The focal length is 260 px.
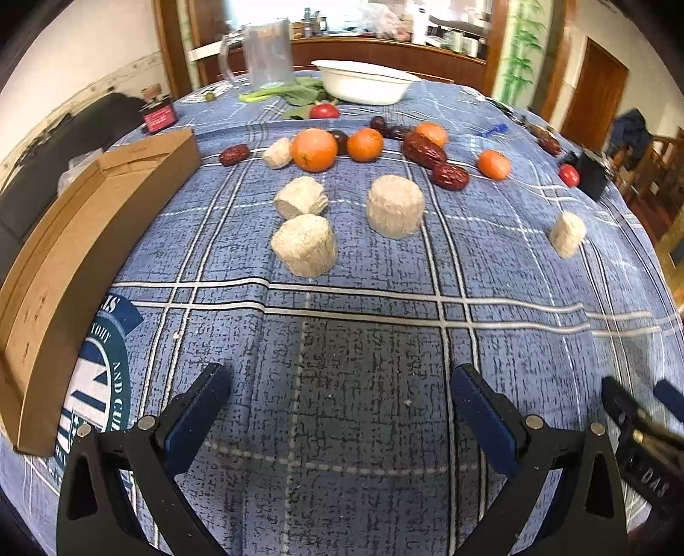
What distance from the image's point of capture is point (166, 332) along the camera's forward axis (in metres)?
0.121

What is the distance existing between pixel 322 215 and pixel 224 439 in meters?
0.142

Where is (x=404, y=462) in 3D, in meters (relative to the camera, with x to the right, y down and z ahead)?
(0.027, 0.073, 0.090)

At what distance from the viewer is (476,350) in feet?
0.384

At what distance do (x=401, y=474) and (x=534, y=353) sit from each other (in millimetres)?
95

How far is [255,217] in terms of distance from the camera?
165 millimetres

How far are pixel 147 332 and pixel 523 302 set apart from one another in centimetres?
22.4

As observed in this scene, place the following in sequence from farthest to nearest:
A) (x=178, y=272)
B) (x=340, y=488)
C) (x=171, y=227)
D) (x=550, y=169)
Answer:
(x=550, y=169) > (x=171, y=227) > (x=178, y=272) > (x=340, y=488)

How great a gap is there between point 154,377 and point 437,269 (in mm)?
169

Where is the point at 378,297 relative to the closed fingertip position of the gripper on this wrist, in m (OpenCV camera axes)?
(0.020, -0.030, 0.004)

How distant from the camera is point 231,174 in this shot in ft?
0.671

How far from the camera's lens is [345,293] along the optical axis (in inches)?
5.37

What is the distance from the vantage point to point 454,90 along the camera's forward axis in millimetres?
391

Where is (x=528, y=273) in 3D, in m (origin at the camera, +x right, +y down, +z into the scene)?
(0.126, -0.009, 0.144)

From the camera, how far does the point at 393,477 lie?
8.6 cm

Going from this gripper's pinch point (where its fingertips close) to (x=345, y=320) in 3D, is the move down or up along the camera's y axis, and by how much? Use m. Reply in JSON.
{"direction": "up", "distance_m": 0.019}

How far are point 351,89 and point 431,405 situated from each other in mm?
350

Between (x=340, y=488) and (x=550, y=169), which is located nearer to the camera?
(x=340, y=488)

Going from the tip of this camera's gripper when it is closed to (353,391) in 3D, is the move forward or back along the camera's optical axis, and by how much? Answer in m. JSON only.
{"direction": "back", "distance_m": 0.022}

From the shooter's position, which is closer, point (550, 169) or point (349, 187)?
point (349, 187)

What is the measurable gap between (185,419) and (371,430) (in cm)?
7.3

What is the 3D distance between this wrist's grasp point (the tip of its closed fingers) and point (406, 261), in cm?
6.6

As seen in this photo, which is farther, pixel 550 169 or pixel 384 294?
pixel 550 169

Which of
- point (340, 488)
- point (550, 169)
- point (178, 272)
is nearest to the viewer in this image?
point (340, 488)

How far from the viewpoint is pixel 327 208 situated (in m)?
0.172

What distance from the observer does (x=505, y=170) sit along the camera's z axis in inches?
7.58

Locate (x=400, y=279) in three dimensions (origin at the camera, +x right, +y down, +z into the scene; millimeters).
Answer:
(32, -5, 141)
